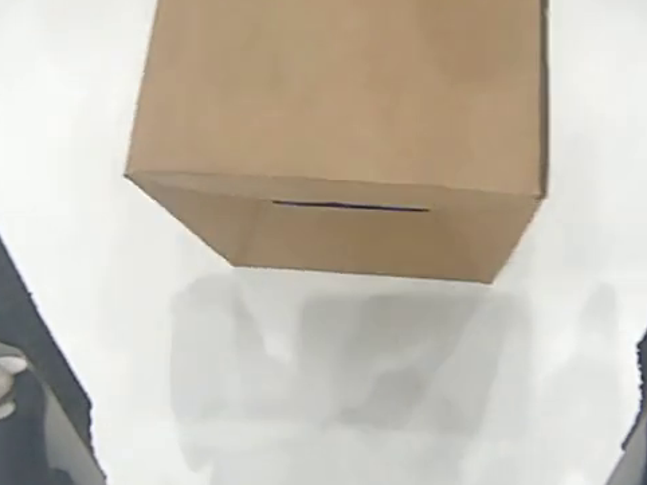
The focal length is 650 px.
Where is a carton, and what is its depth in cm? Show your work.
Location: (351, 31)
Edge pixels: (152, 29), (546, 36)
Size in pixels = sqrt((546 - 152)^2 + (36 - 29)^2) = 394 px
Actual size: about 8.2 cm
Distance = focal length * actual size / size in pixels = 650 * 8.2 / 394 = 13.5 cm
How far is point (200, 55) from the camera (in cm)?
13.3
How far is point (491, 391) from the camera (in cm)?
18.5
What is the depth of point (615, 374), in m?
0.183
